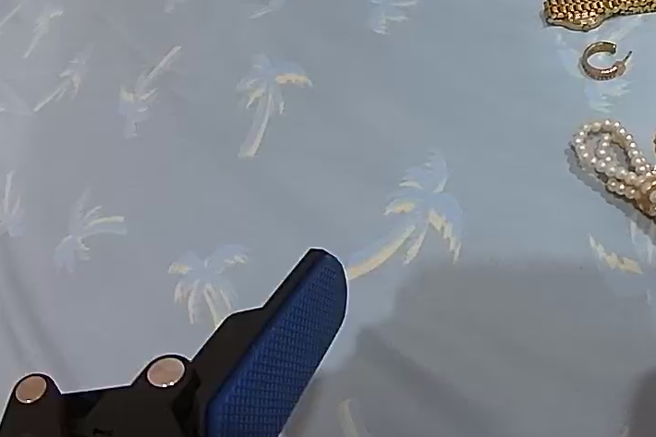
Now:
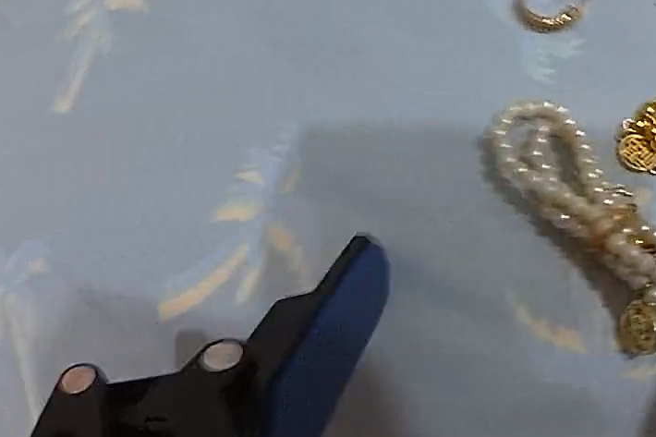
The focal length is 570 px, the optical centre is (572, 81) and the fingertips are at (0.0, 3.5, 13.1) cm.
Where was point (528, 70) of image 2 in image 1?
[593, 105]
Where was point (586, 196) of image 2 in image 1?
[635, 172]
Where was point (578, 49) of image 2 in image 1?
[625, 89]
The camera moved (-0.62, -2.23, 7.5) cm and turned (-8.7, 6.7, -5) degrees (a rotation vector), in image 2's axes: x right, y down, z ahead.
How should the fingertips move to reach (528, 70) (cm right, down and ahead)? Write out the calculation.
Same point in image 1: (593, 105)
Lens distortion: small
Corrected for the turn = (593, 105) rotated by (8.7, -6.7, 5) degrees = (528, 17)
Shift in y = 17 - 70 = -53 px
Pixels from centre = 17 - 81 = -64 px
Depth = (focal length * move down - pixels from centre * move ahead) / shift = (570 * (-2.23) - (-64) * 7.5) / (-53) = (-1271.1 - (-480)) / (-53) = -791.1 / (-53) = 14.9 cm
Right of the camera = (x - centre x) * depth / focal length = (528 - 572) * 14.9 / 570 = -1.2 cm
Down from the camera = (y - centre y) * depth / focal length = (70 - 81) * 14.9 / 570 = -0.3 cm
Offset = (right, down, depth) - fingertips = (-1.2, -0.3, 14.9) - (0.0, 3.5, 13.1) = (-1.2, -3.8, 1.8) cm
Between the fingers? no
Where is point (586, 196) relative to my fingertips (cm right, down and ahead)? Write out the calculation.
Same point in image 1: (635, 172)
Lens distortion: small
Corrected for the turn = (635, 172) rotated by (8.7, -6.7, 5) degrees = (563, 87)
Shift in y = 87 - 196 = -109 px
Pixels from centre = 87 - 81 = 6 px
Depth = (focal length * move down - pixels from centre * move ahead) / shift = (570 * (-2.23) - 6 * 7.5) / (-109) = (-1271.1 - 45) / (-109) = -1316.1 / (-109) = 12.1 cm
Right of the camera = (x - centre x) * depth / focal length = (586 - 572) * 12.1 / 570 = 0.3 cm
Down from the camera = (y - centre y) * depth / focal length = (196 - 81) * 12.1 / 570 = 2.4 cm
Offset = (right, down, depth) - fingertips = (0.3, 2.4, 12.1) - (0.0, 3.5, 13.1) = (0.3, -1.1, -1.0) cm
Between the fingers? maybe
